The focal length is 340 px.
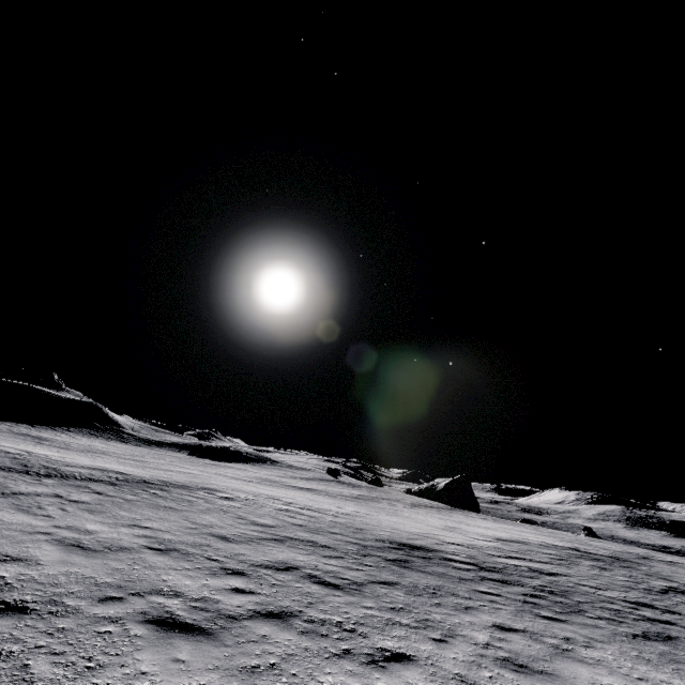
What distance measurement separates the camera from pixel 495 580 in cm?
1177

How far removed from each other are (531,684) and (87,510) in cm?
1243

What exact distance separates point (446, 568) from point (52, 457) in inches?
951

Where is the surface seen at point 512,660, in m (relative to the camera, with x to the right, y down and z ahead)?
(3.04, 5.70, 6.13)

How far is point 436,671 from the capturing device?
5289 millimetres

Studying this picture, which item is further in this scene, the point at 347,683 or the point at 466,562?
the point at 466,562

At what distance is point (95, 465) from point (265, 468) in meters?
35.3

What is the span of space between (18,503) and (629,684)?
1537 centimetres

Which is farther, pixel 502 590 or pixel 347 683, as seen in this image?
pixel 502 590

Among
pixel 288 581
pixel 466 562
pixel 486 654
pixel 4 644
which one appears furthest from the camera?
pixel 466 562

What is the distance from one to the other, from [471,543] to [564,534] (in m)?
25.1

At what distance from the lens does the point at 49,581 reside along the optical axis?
19.3 feet

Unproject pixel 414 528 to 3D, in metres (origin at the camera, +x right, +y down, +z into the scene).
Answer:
(4.40, 11.32, 20.88)

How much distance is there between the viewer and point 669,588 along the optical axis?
1681 centimetres

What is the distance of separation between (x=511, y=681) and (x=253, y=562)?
240 inches

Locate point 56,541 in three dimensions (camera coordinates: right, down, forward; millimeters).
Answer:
(-6527, 4527, 7809)

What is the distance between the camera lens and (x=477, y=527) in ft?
93.8

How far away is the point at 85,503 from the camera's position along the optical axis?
38.4ft

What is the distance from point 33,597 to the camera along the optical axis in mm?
5305

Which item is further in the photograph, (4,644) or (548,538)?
(548,538)

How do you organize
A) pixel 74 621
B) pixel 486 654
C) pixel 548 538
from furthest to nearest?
1. pixel 548 538
2. pixel 486 654
3. pixel 74 621

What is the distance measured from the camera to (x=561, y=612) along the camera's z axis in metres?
9.58

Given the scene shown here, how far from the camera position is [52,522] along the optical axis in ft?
29.7
